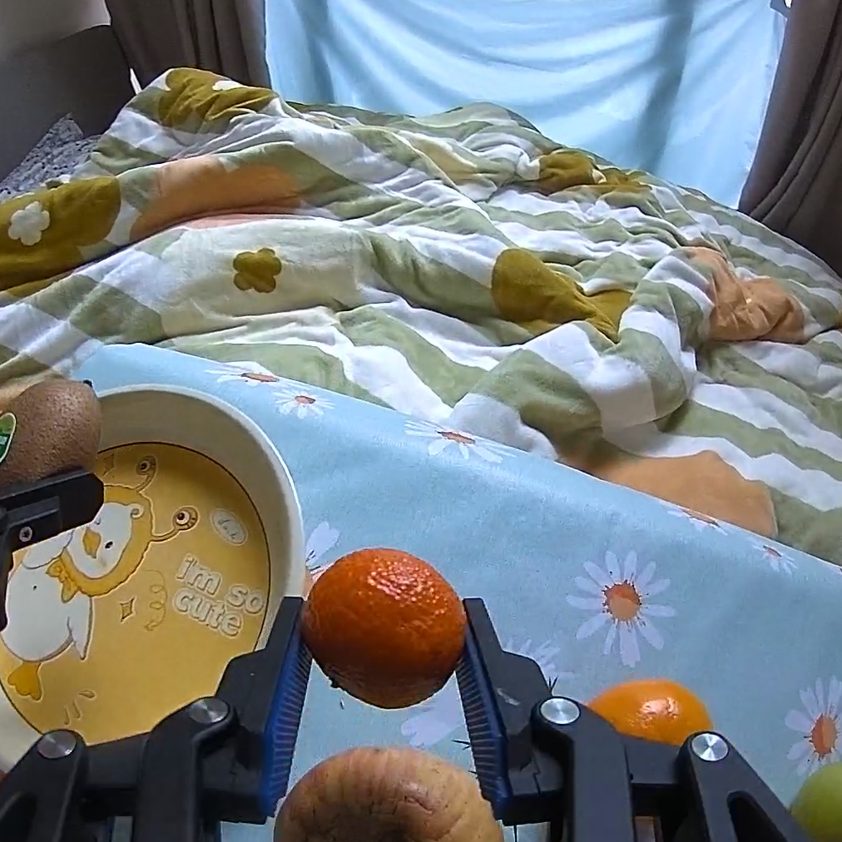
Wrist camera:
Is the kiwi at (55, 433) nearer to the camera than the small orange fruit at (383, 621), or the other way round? small orange fruit
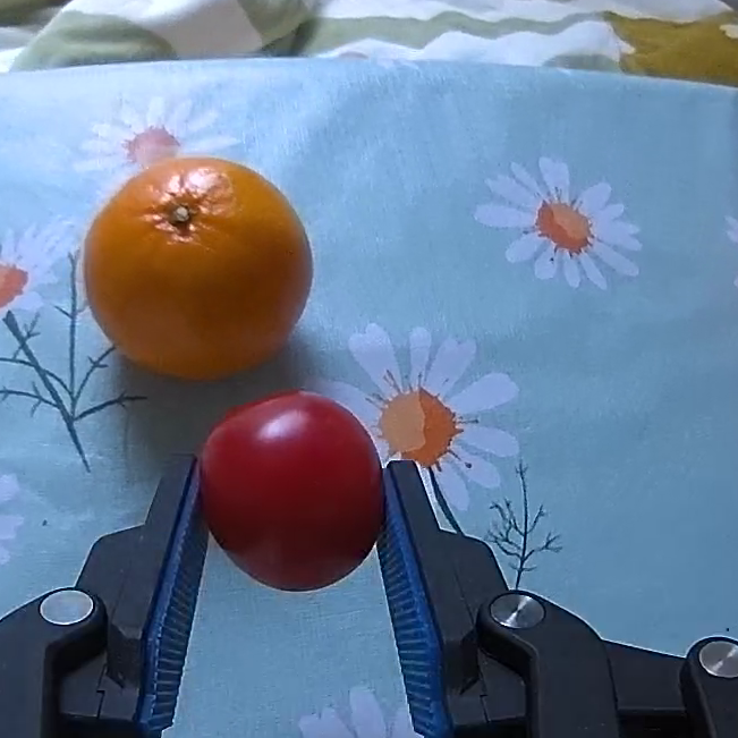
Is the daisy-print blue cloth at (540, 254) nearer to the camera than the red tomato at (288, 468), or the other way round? red tomato
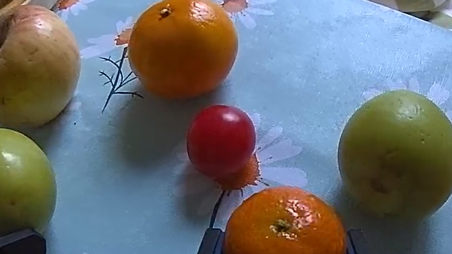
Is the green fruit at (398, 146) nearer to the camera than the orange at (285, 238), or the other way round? orange
